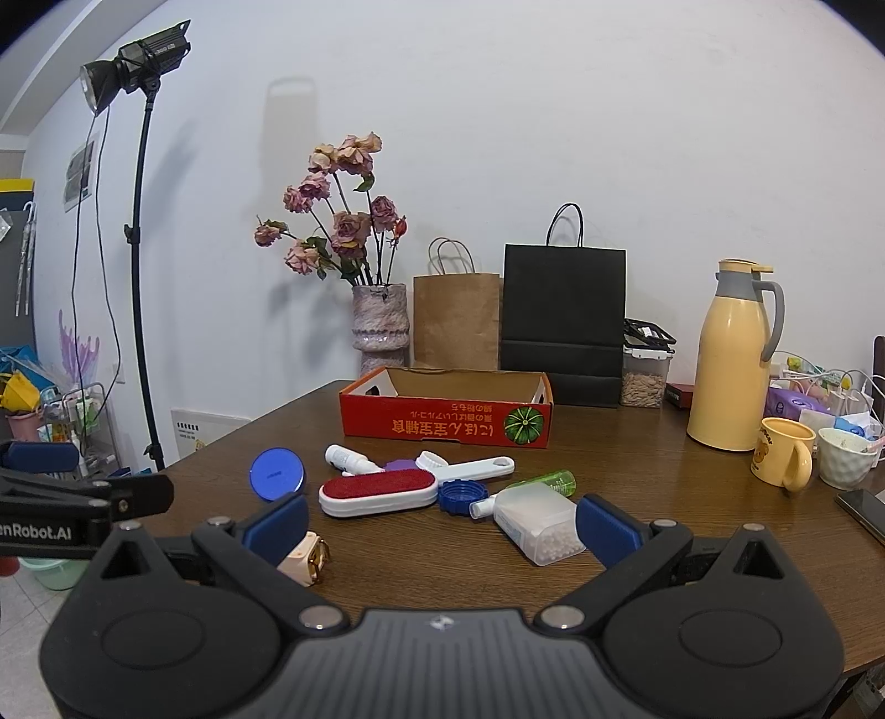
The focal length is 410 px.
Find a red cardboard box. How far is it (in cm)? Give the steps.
Location: (394, 402)
Edge pixels: (340, 403), (551, 410)
Size in the image = sqrt((551 - 340)**2 + (410 - 403)**2) = 211 px
True size ~ 32.3 cm
Distance from the camera = focal length * true size / size in the image = 410 * 32.3 / 211 = 62.8 cm
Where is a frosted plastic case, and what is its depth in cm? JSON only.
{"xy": [536, 515], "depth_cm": 35.2}
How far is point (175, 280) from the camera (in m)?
1.147
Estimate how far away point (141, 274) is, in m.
1.189
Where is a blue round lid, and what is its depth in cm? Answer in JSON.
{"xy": [277, 470], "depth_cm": 43.6}
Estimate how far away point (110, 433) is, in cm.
143.6
